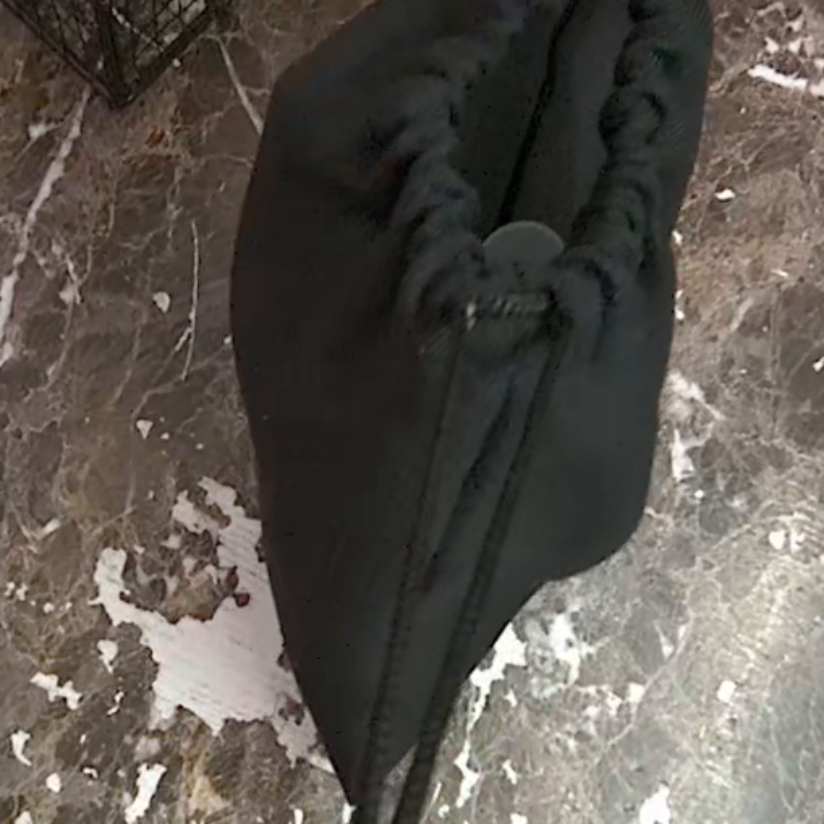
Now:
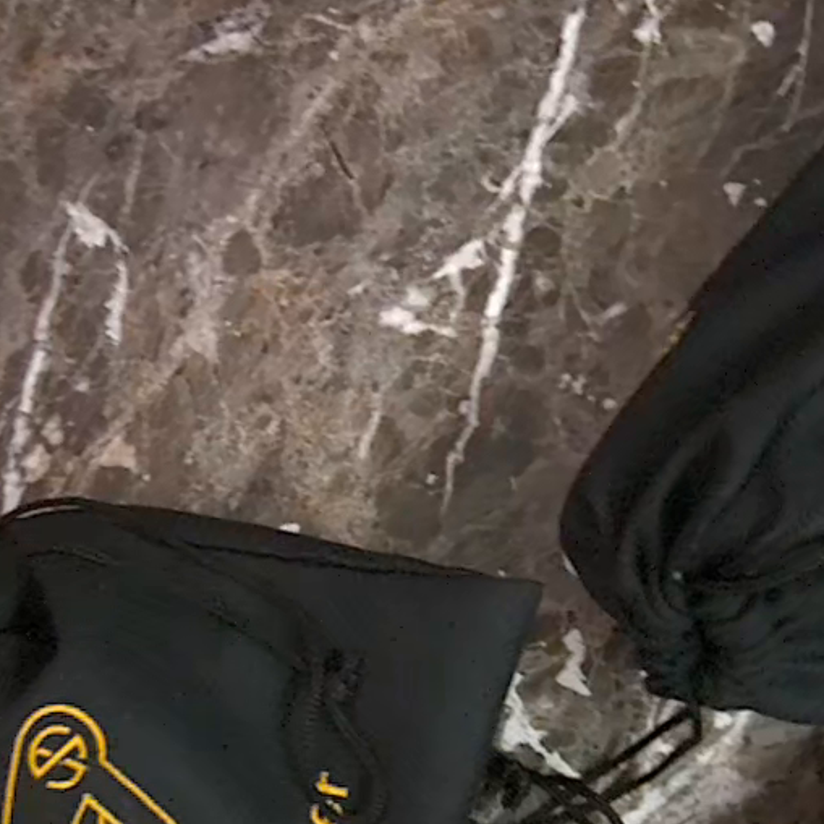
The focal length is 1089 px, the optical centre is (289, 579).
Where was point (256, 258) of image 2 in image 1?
out of view
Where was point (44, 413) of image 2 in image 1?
out of view
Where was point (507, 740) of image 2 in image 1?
out of view
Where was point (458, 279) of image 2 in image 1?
out of view
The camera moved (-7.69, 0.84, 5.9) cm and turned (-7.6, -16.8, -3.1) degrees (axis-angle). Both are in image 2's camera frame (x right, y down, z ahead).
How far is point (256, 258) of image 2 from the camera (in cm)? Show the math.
Match in image 1: out of view, so can't triangulate
Estimated depth ≈ 41.2 cm
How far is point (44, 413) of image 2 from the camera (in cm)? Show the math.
Match in image 1: out of view, so can't triangulate
Estimated depth ≈ 42.9 cm
